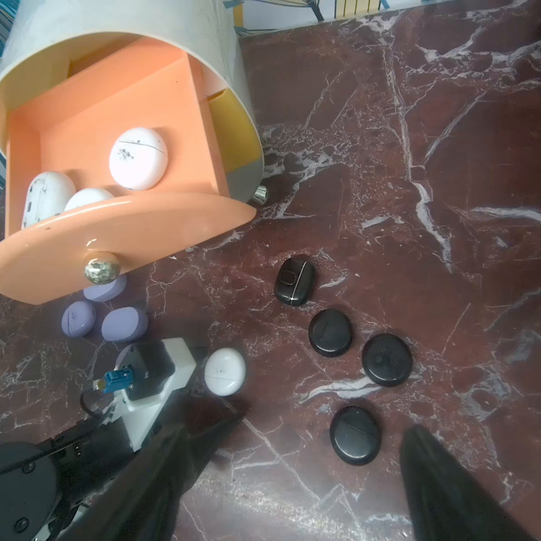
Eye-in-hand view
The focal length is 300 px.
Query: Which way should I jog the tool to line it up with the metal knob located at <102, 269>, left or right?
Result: left
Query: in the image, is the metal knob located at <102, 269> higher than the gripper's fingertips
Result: yes
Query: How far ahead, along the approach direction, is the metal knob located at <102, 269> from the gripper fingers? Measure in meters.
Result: 0.122 m
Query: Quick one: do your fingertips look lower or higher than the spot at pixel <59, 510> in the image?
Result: higher
